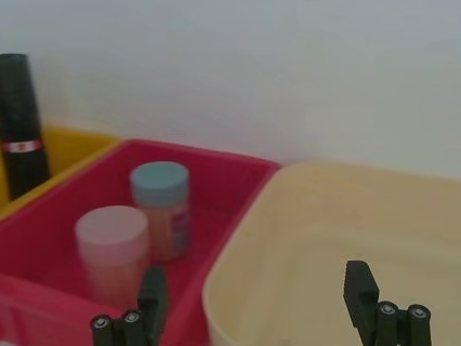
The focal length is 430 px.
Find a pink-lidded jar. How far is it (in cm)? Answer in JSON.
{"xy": [112, 233], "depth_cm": 29.1}
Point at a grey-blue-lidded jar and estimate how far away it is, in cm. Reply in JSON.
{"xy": [160, 183], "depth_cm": 35.5}
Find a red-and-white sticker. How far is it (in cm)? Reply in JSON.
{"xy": [25, 146], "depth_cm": 42.3}
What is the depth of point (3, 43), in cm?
50.6
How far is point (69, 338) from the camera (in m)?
0.271
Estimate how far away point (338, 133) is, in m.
0.401
